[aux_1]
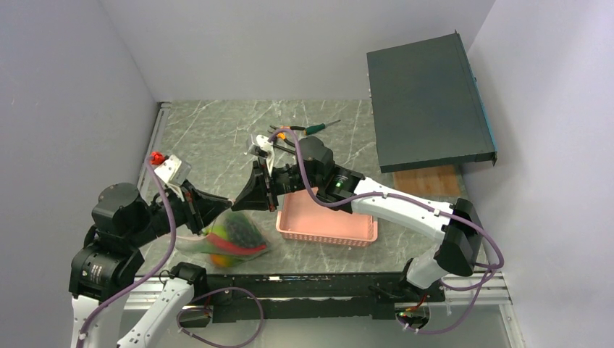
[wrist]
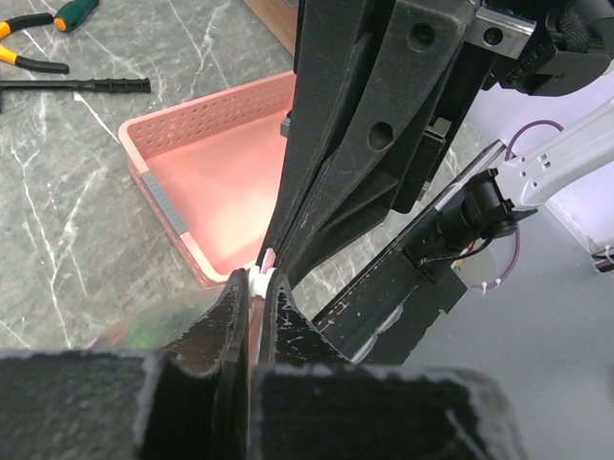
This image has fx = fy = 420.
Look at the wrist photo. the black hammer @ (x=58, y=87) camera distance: 50.5 cm
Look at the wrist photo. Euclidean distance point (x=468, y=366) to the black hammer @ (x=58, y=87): 66.4 cm
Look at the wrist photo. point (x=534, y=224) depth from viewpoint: 78.4 cm
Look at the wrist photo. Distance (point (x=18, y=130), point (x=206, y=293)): 29.9 cm
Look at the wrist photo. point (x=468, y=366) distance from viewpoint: 59.2 cm
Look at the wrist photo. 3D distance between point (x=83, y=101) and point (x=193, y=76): 16.3 cm
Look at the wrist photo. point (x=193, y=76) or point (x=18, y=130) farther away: point (x=193, y=76)
